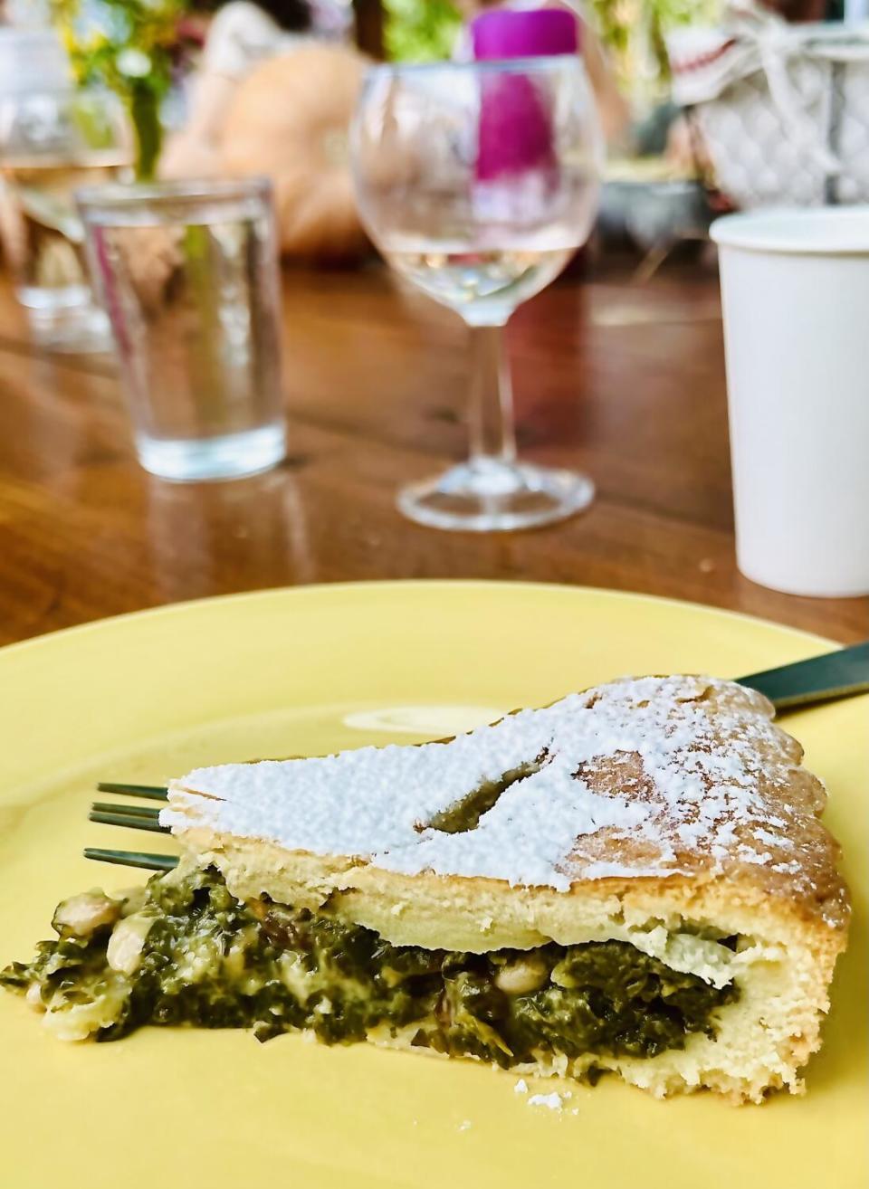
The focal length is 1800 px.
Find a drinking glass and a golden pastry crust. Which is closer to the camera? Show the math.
Drinking glass: pixel (481, 241), depth ≈ 54.4 cm
Golden pastry crust: pixel (614, 877), depth ≈ 34.6 cm
Comparison: 34.6 < 54.4
Answer: golden pastry crust
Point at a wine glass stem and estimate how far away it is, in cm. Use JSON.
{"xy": [491, 397], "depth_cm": 54.2}
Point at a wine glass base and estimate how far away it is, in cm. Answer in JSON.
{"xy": [494, 497], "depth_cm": 52.7}
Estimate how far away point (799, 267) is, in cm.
42.7
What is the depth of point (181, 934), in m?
0.38
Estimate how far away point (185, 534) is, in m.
0.52
